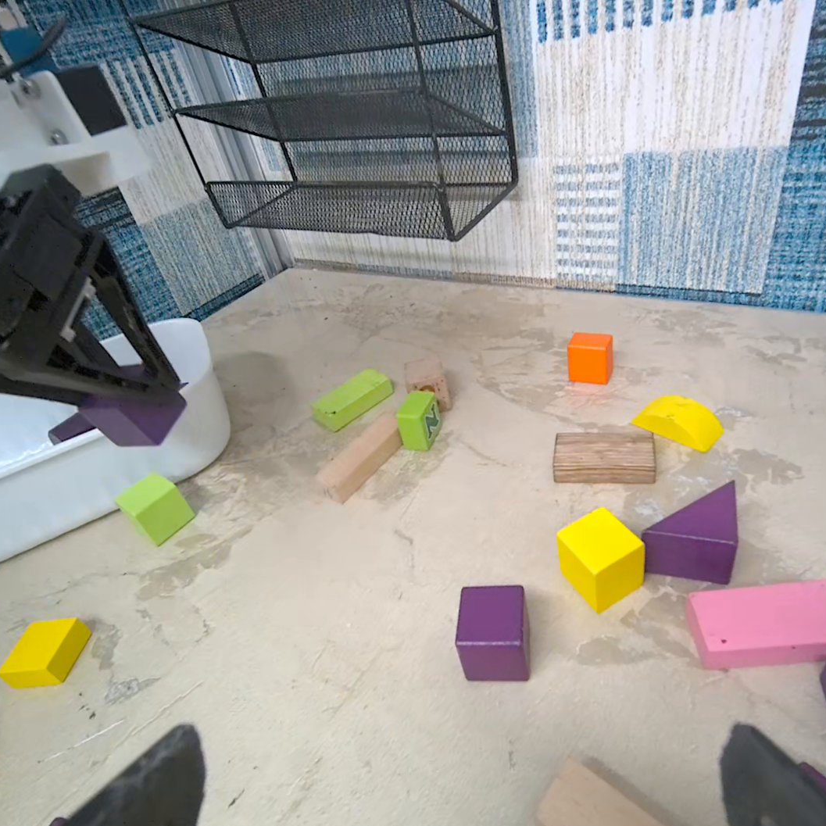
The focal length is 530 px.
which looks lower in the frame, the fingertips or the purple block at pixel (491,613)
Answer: the fingertips
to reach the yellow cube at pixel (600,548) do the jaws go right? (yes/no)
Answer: yes
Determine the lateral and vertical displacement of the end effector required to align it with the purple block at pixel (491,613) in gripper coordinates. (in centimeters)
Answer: 1.0 centimetres to the right / 7.3 centimetres down
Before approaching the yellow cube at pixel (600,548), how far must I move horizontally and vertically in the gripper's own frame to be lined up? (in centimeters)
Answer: 6.3 centimetres to the right / 5.8 centimetres down
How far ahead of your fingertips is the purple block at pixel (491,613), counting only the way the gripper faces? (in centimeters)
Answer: 12.1 centimetres
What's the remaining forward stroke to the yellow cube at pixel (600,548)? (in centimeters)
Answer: 14.6 centimetres
